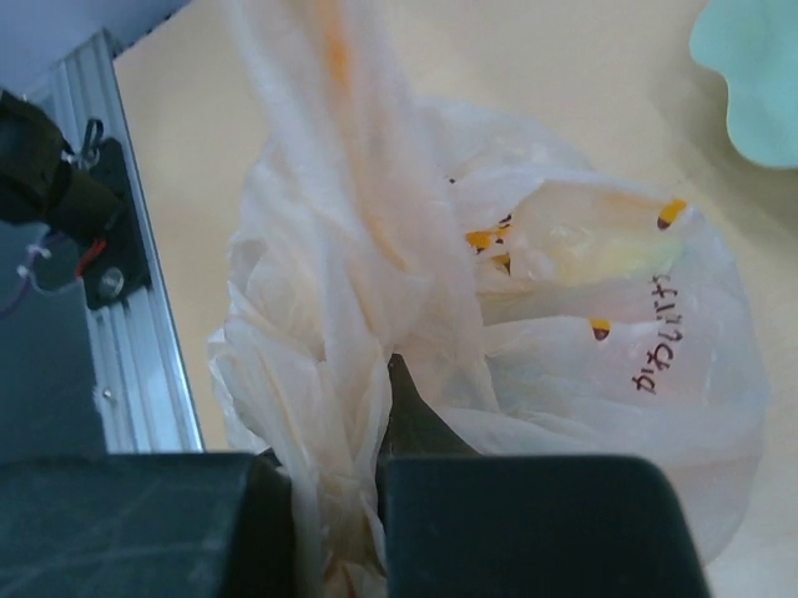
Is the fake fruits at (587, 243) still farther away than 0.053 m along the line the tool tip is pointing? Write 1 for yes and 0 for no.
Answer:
1
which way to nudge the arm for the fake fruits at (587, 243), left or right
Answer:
right
